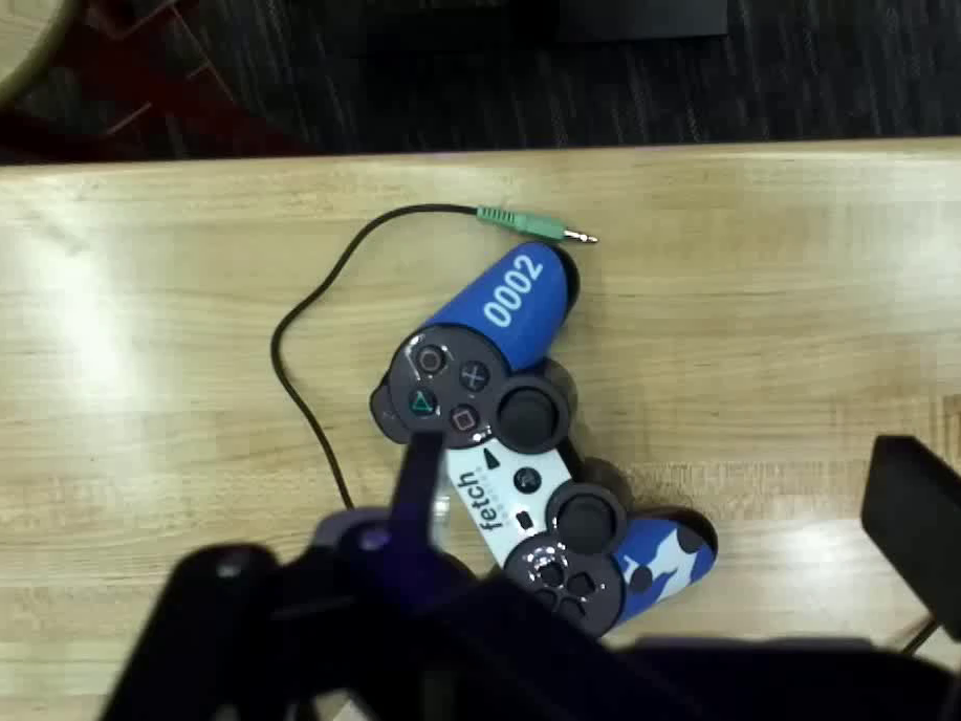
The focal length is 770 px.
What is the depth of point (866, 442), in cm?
32.6
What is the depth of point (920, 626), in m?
0.34
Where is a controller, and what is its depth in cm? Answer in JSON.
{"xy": [473, 386], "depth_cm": 28.0}
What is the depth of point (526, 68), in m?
1.22
